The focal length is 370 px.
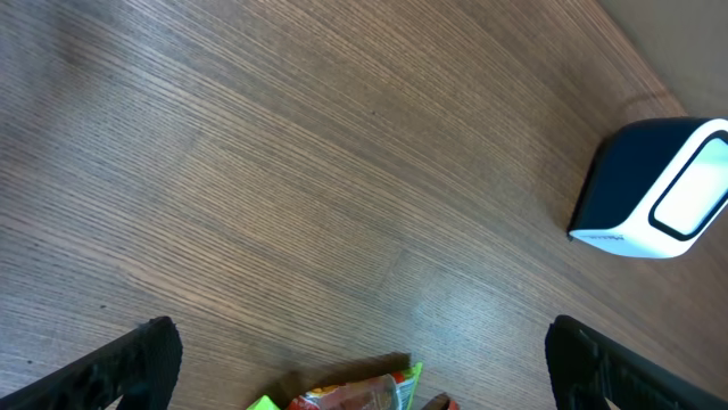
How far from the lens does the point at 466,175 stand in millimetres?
303

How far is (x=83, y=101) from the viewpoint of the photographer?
204 millimetres

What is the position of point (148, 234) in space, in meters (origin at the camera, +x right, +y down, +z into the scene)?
(-0.132, 0.017, 0.223)

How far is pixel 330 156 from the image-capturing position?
25.9 cm

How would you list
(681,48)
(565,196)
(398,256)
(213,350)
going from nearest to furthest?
(213,350), (398,256), (565,196), (681,48)

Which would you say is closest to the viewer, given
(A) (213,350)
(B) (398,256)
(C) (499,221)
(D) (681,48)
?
(A) (213,350)

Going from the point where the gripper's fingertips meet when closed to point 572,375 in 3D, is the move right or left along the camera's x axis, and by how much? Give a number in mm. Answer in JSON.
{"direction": "right", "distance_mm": 48}

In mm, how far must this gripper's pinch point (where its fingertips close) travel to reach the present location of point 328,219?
172

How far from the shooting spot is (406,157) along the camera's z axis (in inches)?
11.06

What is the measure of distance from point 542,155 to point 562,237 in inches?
3.28

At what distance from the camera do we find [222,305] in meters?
0.243

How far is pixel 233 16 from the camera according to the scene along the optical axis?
0.227 m

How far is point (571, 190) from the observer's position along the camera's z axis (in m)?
0.348

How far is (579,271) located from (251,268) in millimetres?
312

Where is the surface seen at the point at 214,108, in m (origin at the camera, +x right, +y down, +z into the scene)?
(-0.094, -0.060, 0.229)

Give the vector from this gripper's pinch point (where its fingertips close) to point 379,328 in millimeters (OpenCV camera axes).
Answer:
(12, 62, 193)

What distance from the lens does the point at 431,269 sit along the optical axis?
0.983 feet

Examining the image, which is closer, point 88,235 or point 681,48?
point 88,235

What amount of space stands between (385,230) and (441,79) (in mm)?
125

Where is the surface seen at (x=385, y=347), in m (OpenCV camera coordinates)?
(0.016, 0.112, 0.292)

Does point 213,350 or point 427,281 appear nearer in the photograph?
point 213,350

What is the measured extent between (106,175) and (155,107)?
48 millimetres

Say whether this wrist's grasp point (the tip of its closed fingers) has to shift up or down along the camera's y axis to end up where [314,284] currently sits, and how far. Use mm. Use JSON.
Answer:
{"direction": "down", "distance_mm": 22}

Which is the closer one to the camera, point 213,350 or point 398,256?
point 213,350

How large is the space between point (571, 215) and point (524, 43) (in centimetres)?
16.4

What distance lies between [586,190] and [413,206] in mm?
190

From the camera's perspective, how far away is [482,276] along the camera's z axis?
320 millimetres
